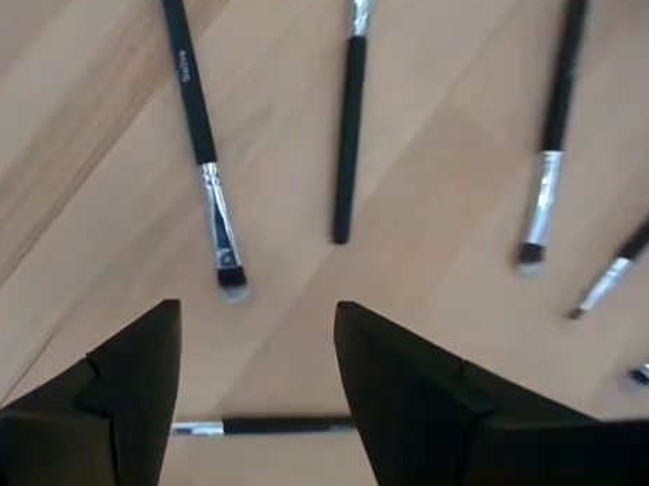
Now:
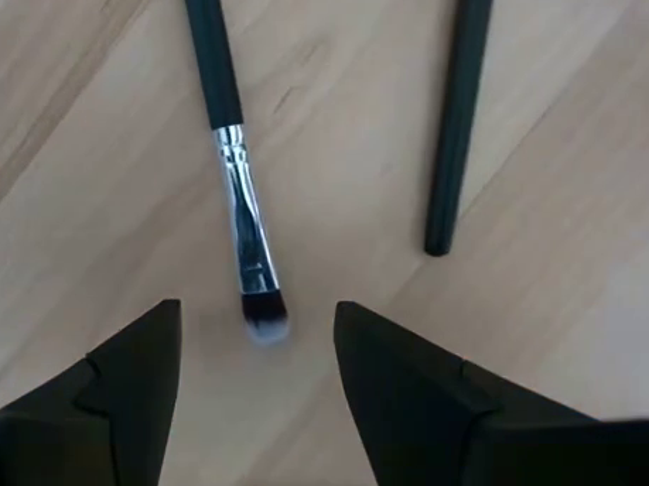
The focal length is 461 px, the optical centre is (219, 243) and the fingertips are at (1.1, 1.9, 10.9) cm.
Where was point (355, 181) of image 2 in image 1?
[287, 198]
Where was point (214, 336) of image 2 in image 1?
[197, 300]
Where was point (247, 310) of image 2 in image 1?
[221, 280]
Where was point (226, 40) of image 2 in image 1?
[205, 106]
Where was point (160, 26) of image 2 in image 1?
[165, 101]
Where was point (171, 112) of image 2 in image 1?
[171, 154]
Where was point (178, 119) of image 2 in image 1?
[176, 159]
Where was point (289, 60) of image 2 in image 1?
[242, 124]
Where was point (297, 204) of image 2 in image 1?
[250, 213]
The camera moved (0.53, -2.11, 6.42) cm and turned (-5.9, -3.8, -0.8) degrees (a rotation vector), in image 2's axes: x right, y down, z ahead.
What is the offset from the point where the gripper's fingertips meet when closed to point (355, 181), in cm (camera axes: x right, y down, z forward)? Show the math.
Same point in image 1: (287, 198)
Lens distortion: small
Corrected for the turn = (287, 198) rotated by (5.9, 3.8, 0.8) degrees = (321, 150)
Shift in x = 321 - 355 = -34 px
Pixels from centre = 321 - 219 = 102 px
Depth = (focal length * move right - pixels from centre * move ahead) / shift = (461 * 0.53 - 102 * 6.42) / (-34) = (244.33 - 654.84) / (-34) = -410.51 / (-34) = 12.1 cm
Right of the camera = (x - centre x) * depth / focal length = (355 - 219) * 12.1 / 461 = 3.6 cm
Down from the camera = (y - centre y) * depth / focal length = (181 - 243) * 12.1 / 461 = -1.6 cm
Offset = (right, down, depth) - fingertips = (3.6, -1.6, 12.1) - (1.1, 1.9, 10.9) = (2.5, -3.5, 1.2) cm
Between the fingers? no
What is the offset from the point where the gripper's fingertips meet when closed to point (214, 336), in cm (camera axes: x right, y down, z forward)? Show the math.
Same point in image 1: (197, 300)
Lens distortion: small
Corrected for the turn = (197, 300) rotated by (5.9, 3.8, 0.8) degrees = (227, 252)
Shift in y = 252 - 336 = -84 px
Pixels from centre = 252 - 243 = 9 px
Depth = (focal length * move down - pixels from centre * move ahead) / shift = (461 * (-2.11) - 9 * 6.42) / (-84) = (-972.71 - 57.78) / (-84) = -1030.49 / (-84) = 12.3 cm
Right of the camera = (x - centre x) * depth / focal length = (214 - 219) * 12.3 / 461 = -0.1 cm
Down from the camera = (y - centre y) * depth / focal length = (336 - 243) * 12.3 / 461 = 2.5 cm
Offset = (right, down, depth) - fingertips = (-0.1, 2.5, 12.3) - (1.1, 1.9, 10.9) = (-1.2, 0.6, 1.4) cm
Between the fingers? maybe
